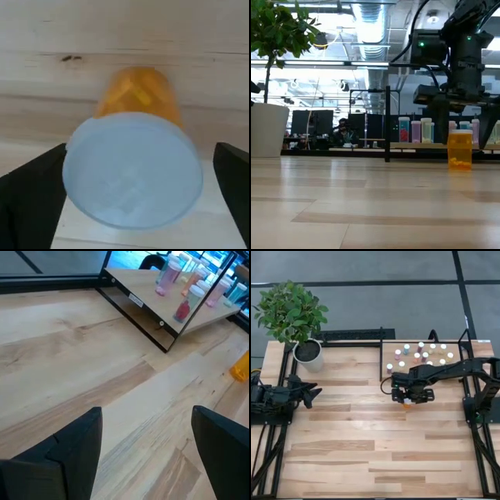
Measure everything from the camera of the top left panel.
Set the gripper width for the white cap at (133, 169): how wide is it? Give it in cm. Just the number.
4.4
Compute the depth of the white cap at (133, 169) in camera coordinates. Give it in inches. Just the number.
3.0
